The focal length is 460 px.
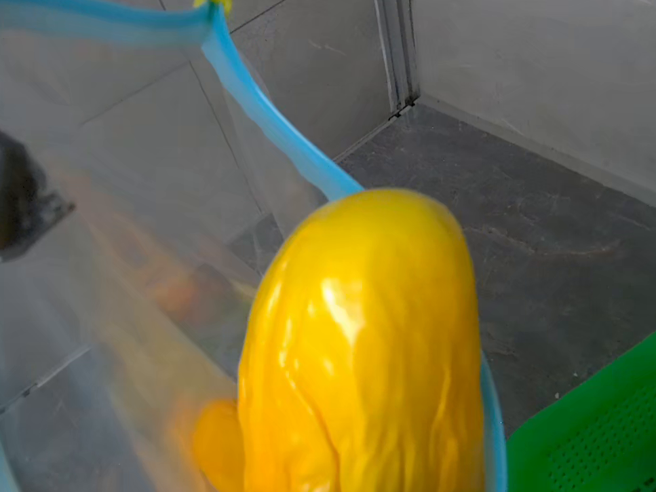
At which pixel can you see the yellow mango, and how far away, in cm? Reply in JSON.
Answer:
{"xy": [356, 415], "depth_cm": 7.8}

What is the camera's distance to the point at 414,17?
0.657 metres

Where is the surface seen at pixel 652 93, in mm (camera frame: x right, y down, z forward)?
(307, -131, 429)

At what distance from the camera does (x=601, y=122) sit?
488 mm

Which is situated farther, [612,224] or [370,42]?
[370,42]

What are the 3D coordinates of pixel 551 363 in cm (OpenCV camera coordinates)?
(19.3, 9.5, 37.3)

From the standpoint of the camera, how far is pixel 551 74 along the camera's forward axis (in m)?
0.510

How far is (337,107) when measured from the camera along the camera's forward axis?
2.199ft

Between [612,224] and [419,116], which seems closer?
[612,224]

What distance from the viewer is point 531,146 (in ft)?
1.830

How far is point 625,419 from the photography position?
27.2 centimetres

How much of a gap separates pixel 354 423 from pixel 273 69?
57.2cm

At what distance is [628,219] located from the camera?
0.446 m

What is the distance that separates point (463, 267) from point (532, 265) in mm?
397

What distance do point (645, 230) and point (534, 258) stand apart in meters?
0.107

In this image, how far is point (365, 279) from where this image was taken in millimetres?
80

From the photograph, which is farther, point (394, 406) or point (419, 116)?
point (419, 116)

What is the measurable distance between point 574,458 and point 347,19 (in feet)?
1.795
